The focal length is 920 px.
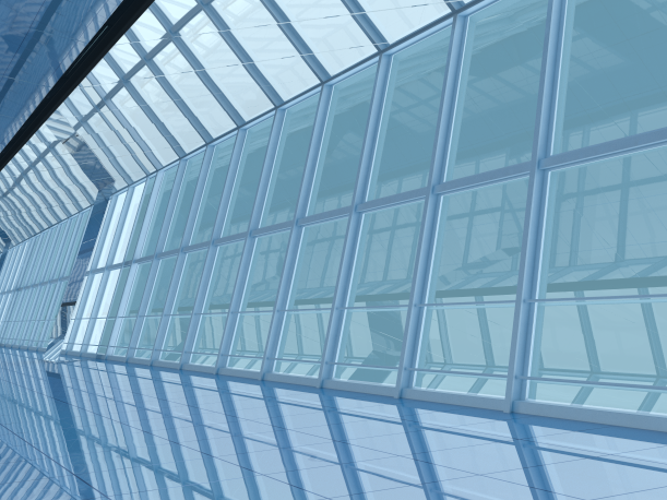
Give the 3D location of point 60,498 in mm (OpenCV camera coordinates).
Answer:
(-1643, 1427, 6125)

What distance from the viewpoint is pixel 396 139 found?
134 feet

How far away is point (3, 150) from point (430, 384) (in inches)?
1056

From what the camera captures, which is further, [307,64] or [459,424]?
[307,64]

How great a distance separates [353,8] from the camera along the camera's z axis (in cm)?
985

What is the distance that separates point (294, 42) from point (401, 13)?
1345 millimetres

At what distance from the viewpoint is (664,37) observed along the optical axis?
5189 cm

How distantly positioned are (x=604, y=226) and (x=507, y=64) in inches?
367

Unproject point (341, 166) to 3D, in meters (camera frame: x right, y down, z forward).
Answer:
(0.32, -3.37, 38.35)

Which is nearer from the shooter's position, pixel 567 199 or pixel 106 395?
pixel 106 395

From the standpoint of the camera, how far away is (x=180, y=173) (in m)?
22.4

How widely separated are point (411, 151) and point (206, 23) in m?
32.7

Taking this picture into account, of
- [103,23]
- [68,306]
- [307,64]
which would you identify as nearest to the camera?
[103,23]

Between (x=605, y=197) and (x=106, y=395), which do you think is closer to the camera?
(x=106, y=395)

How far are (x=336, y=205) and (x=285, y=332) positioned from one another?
5704 mm

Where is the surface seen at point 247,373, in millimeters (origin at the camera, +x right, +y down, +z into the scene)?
(-1317, 1784, 15048)

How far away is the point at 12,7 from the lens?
26.4 ft

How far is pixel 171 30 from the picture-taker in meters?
8.88

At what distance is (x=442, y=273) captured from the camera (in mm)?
40580

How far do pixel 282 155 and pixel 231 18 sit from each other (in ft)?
94.4

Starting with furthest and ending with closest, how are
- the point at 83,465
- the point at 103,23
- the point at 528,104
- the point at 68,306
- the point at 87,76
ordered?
the point at 528,104 > the point at 68,306 > the point at 87,76 > the point at 103,23 > the point at 83,465

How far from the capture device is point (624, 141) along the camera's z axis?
8.36m

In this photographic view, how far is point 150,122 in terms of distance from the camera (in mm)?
15034
